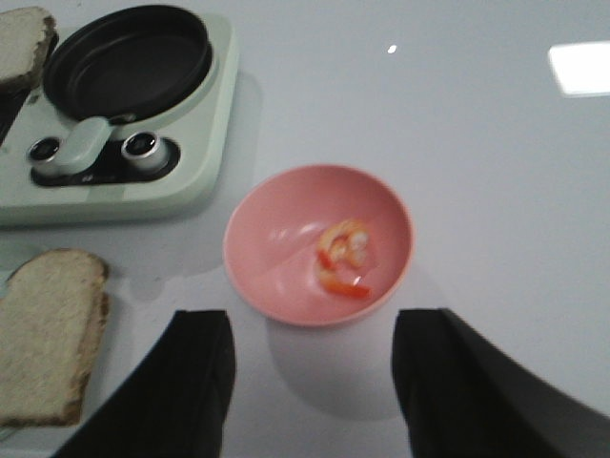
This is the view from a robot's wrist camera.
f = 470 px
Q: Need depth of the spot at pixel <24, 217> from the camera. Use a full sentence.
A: The distance between the lens and the spot at pixel <24, 217> is 41.1 cm.
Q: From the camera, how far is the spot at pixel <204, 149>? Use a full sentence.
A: The spot at pixel <204, 149> lies at roughly 39.3 cm from the camera.
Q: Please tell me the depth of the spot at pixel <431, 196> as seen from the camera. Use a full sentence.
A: From the lens, the spot at pixel <431, 196> is about 40.0 cm away.
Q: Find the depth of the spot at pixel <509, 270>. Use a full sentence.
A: The photo places the spot at pixel <509, 270> at a depth of 35.1 cm.
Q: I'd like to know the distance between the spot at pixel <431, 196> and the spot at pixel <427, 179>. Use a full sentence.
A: distance from the spot at pixel <431, 196> to the spot at pixel <427, 179> is roughly 1.8 cm
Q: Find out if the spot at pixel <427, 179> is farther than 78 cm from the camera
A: No.
